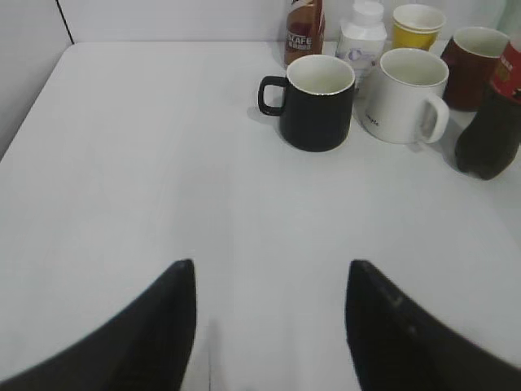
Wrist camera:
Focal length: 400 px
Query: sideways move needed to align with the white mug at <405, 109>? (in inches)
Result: 6.5 inches to the right
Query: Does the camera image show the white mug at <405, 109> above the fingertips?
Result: yes
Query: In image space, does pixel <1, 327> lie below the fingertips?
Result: yes
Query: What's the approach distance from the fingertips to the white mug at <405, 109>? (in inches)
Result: about 14.6 inches
